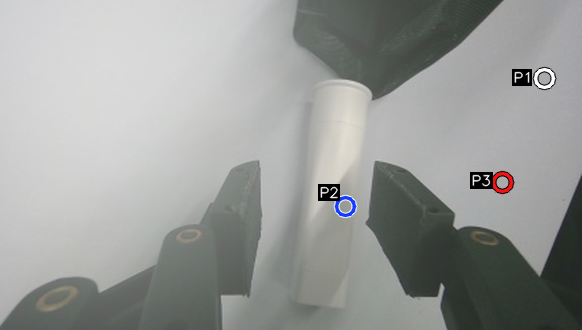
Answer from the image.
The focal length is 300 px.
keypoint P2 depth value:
119mm.
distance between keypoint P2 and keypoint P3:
91mm.
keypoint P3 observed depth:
150mm.
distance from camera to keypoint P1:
167mm.
